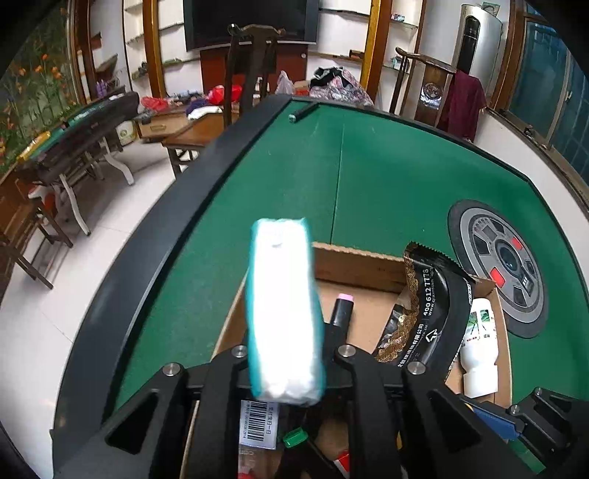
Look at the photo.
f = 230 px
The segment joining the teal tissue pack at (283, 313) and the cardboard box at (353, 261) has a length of 0.082 m.
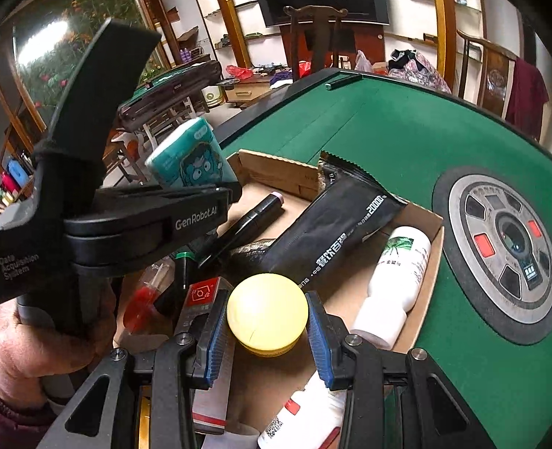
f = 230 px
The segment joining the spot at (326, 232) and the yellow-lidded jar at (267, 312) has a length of 0.056 m.
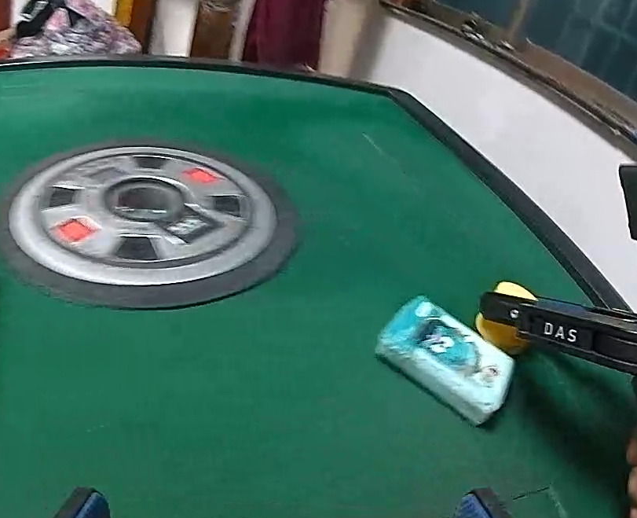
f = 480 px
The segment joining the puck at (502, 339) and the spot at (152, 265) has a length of 0.226 m.
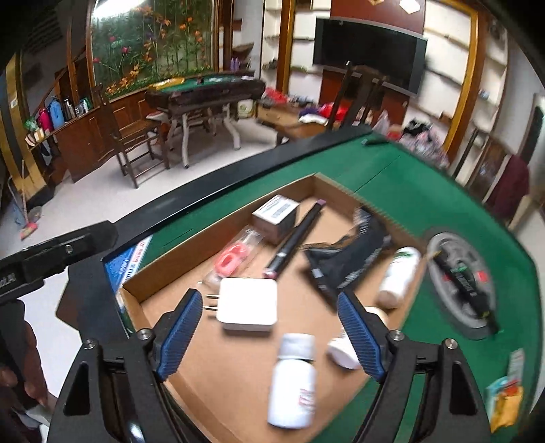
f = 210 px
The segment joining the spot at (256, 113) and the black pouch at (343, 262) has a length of 2.877 m.
